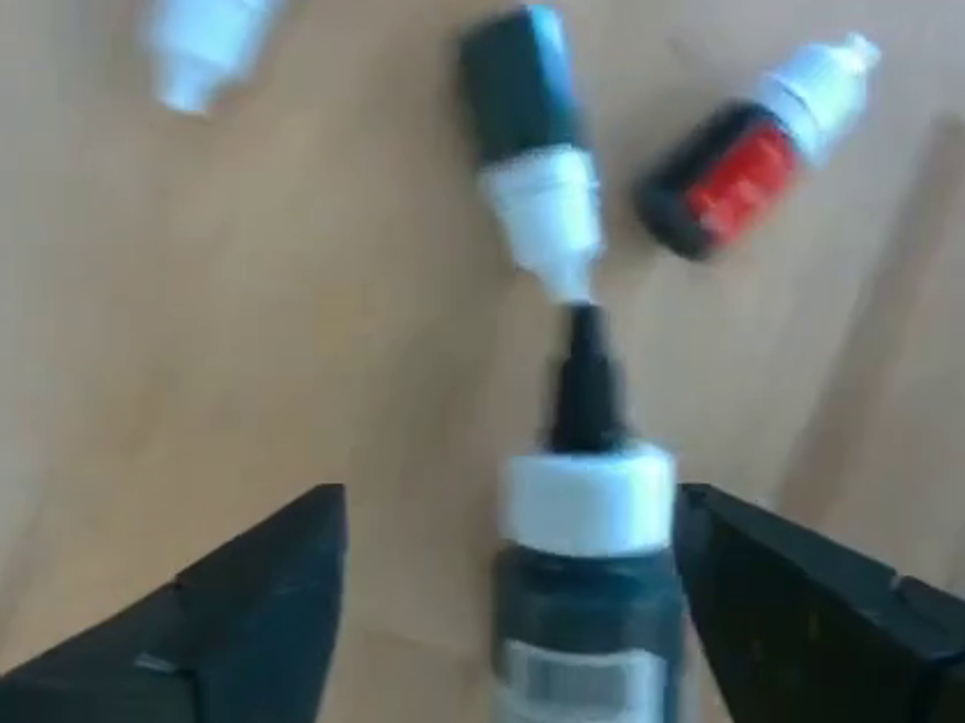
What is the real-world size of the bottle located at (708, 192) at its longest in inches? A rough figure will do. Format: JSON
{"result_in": 2}

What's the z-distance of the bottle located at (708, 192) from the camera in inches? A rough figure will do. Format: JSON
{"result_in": 5}

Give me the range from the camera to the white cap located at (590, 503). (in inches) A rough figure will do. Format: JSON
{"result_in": 5}

